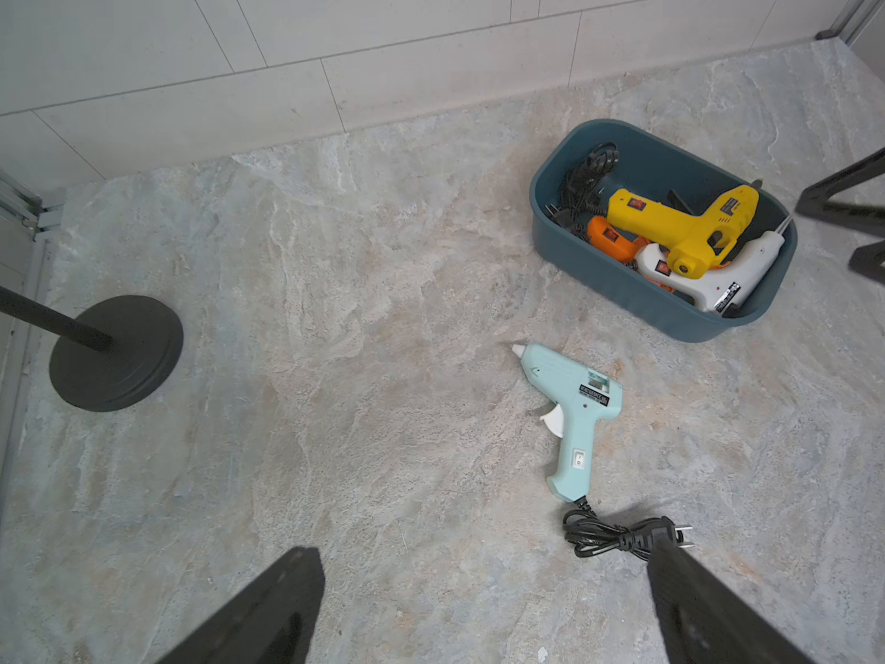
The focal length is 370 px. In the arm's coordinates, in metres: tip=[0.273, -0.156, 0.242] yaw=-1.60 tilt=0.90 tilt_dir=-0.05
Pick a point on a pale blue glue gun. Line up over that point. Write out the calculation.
Pale blue glue gun: at (586, 395)
Spot straight below the gripper: (480, 539)
Offset right in the image: about 0.094 m
Offset up in the image: about 0.109 m
Image right, in the arm's axes = (cos(yaw), sin(yaw)) = (cos(-1.60), sin(-1.60)) = (-0.029, -1.000)
Image up, in the arm's axes = (-sin(yaw), cos(yaw)) = (1.000, -0.029)
Move = offset right * image right + offset up * image up = 0.094 * (-0.029, -1.000) + 0.109 * (1.000, -0.029) = (0.106, -0.097) m
Goal = tip + move = (0.273, -0.156) + (0.106, -0.097) = (0.379, -0.253) m
Distance to move = sqrt(0.106^2 + (-0.097)^2) = 0.144 m
Lined up to begin with (within 0.02 m)? 0.144 >= 0.02, so no
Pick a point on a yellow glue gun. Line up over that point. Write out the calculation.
Yellow glue gun: at (700, 238)
Spot straight below the gripper: (480, 539)
Offset right in the image: about 0.203 m
Offset up in the image: about 0.238 m
Image right, in the arm's axes = (cos(yaw), sin(yaw)) = (cos(-1.60), sin(-1.60)) = (-0.029, -1.000)
Image up, in the arm's axes = (-sin(yaw), cos(yaw)) = (1.000, -0.029)
Move = offset right * image right + offset up * image up = 0.203 * (-0.029, -1.000) + 0.238 * (1.000, -0.029) = (0.232, -0.210) m
Goal = tip + move = (0.273, -0.156) + (0.232, -0.210) = (0.505, -0.366) m
Distance to move = sqrt(0.232^2 + (-0.210)^2) = 0.313 m
Lined up to begin with (within 0.02 m)? 0.313 >= 0.02, so no
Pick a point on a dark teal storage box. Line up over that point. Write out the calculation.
Dark teal storage box: at (656, 167)
Spot straight below the gripper: (480, 539)
Offset right in the image: about 0.192 m
Offset up in the image: about 0.348 m
Image right, in the arm's axes = (cos(yaw), sin(yaw)) = (cos(-1.60), sin(-1.60)) = (-0.029, -1.000)
Image up, in the arm's axes = (-sin(yaw), cos(yaw)) = (1.000, -0.029)
Move = offset right * image right + offset up * image up = 0.192 * (-0.029, -1.000) + 0.348 * (1.000, -0.029) = (0.342, -0.202) m
Goal = tip + move = (0.273, -0.156) + (0.342, -0.202) = (0.615, -0.358) m
Distance to move = sqrt(0.342^2 + (-0.202)^2) = 0.397 m
Lined up to begin with (within 0.02 m)? 0.397 >= 0.02, so no
